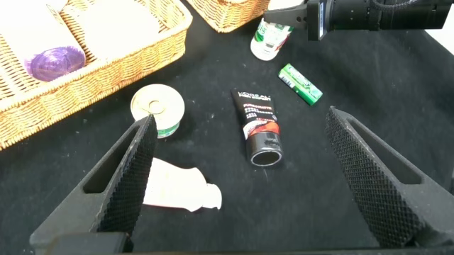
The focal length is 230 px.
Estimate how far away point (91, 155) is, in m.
0.279
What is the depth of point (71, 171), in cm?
26.5
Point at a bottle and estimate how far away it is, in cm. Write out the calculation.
Location: (179, 188)
Opposite edges: (181, 207), (190, 168)
Apparent span = √((190 - 181)² + (207 - 168)²) = 40 px
Actual span ≈ 4.6 cm
Distance from the camera = focal length · actual span / apparent span = 230 · 4.6 / 40 = 26.4 cm
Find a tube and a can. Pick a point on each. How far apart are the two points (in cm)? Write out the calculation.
Tube: at (254, 105), depth ≈ 34.3 cm
Can: at (157, 100), depth ≈ 29.2 cm
Offset across the image ≈ 13.1 cm
Depth offset = 34.3 - 29.2 = 5.1 cm
Total distance = √(offset across the image² + depth offset²) = √(13.1² + 5.1²) = 14.1 cm
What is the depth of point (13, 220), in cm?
23.3
